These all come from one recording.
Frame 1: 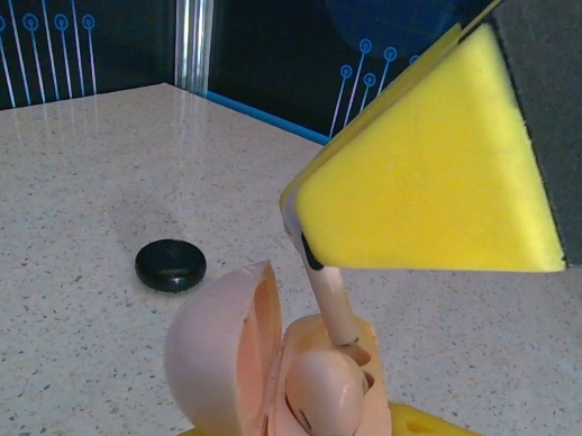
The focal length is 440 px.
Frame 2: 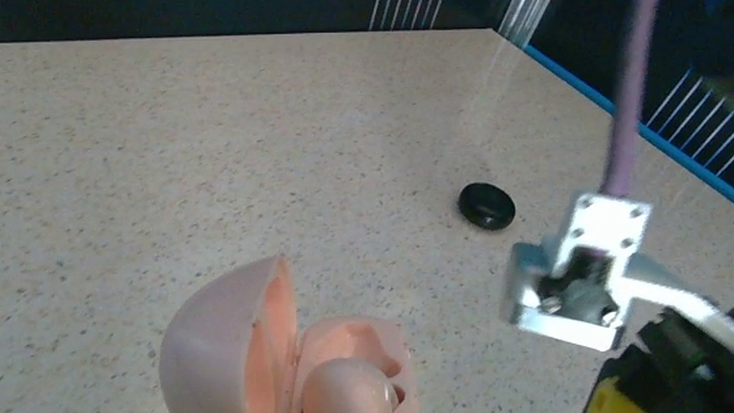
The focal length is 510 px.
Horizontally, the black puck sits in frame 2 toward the right.
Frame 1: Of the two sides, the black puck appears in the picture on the left.
